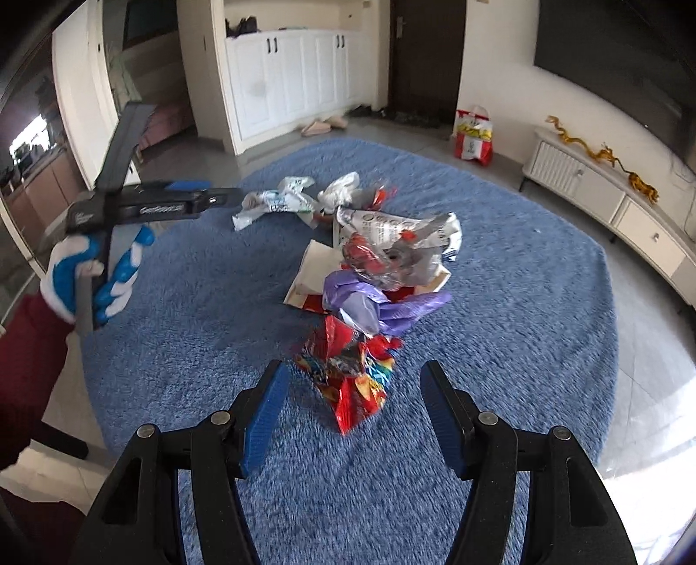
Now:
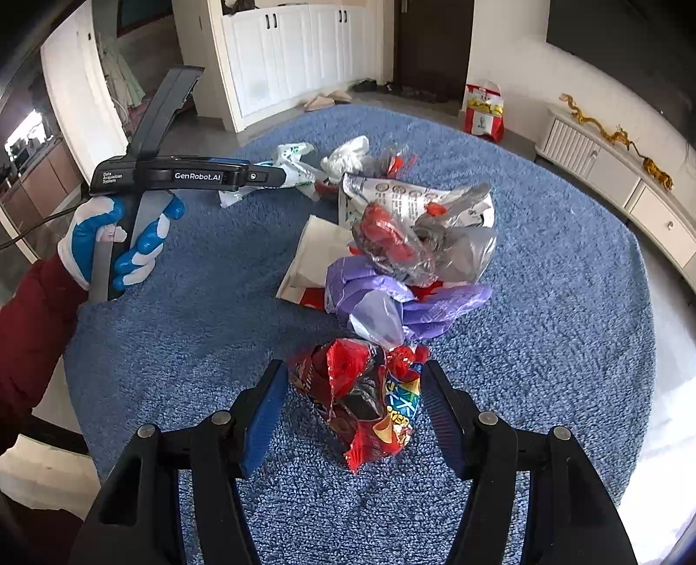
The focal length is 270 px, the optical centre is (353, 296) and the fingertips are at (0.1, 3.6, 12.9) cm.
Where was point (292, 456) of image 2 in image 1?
[295, 423]
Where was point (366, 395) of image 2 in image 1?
[351, 368]
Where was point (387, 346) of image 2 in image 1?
[367, 333]
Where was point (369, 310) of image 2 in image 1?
[353, 306]
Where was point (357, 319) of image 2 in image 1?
[345, 312]
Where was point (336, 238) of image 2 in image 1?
[331, 258]
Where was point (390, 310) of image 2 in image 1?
[368, 307]
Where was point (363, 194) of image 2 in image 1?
[352, 223]
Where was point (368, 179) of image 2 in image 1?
[356, 211]
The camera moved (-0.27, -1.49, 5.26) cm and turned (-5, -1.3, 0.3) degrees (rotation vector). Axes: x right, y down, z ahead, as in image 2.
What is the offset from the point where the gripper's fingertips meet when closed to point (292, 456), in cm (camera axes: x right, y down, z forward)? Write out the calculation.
Same point in image 1: (295, 423)
Lens distortion: too large to triangulate
Depth ≈ 13.1 cm
Right of the camera ≈ -3.4 cm
Down from the camera ≈ 9.1 cm
Offset = (right, down, depth) − fingertips = (-3.4, 9.1, 13.1) − (0.1, 3.6, 12.9) = (-3.5, 5.5, 0.2) cm
Would closing now pinch that exact spot? no
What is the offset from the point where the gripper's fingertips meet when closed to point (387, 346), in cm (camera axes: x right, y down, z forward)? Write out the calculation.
Same point in image 1: (367, 333)
Lens distortion: small
Without the rotation = (367, 333) rotated by (5, 1.3, -0.3) degrees = (373, 309)
Disparity in y = 309 − 346 = -37 px
Pixels from centre = 309 − 296 = 13 px
Depth = (focal length × move down − pixels from centre × move ahead) / disparity = (270 × (-1.49) − 13 × 5.26) / (-37) = (-402.3 − 68.38) / (-37) = -470.68 / (-37) = 12.7 cm
Right of the camera = (x − centre x) × depth / focal length = (387 − 353) × 12.7 / 270 = 1.6 cm
Down from the camera = (y − centre y) × depth / focal length = (346 − 296) × 12.7 / 270 = 2.4 cm
Offset = (right, down, depth) − fingertips = (1.6, 2.4, 12.7) − (0.1, 3.6, 12.9) = (1.5, -1.2, -0.2) cm
Would closing now pinch that exact spot? maybe
